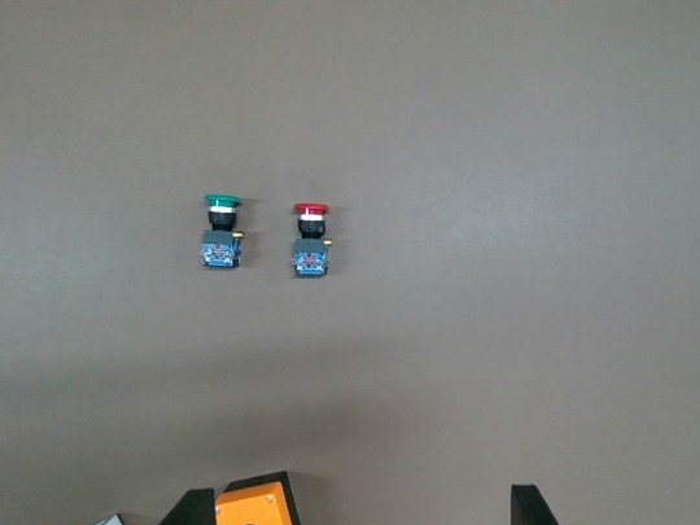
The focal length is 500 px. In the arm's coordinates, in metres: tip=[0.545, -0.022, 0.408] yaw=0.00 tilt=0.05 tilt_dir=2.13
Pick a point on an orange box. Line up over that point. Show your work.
Orange box: at (257, 519)
Going straight down, the gripper lands at: (394, 338)
Gap right in the picture: about -0.148 m
Gap up in the picture: about -0.185 m
Picture right, in the arm's axes = (cos(yaw), sin(yaw)) = (cos(0.00), sin(0.00)) = (1.000, 0.000)
Picture up, in the arm's axes = (-sin(yaw), cos(yaw)) = (0.000, 1.000)
Move = gap right * picture right + gap up * picture up = -0.148 * (1.000, 0.000) + (-0.185) * (0.000, 1.000) = (-0.148, -0.185) m
New position = tip + move = (0.545, -0.022) + (-0.148, -0.185) = (0.397, -0.207) m
Distance to move = sqrt((-0.148)^2 + (-0.185)^2) = 0.237 m
Lined up already (within 0.02 m)? 0.237 >= 0.02, so no
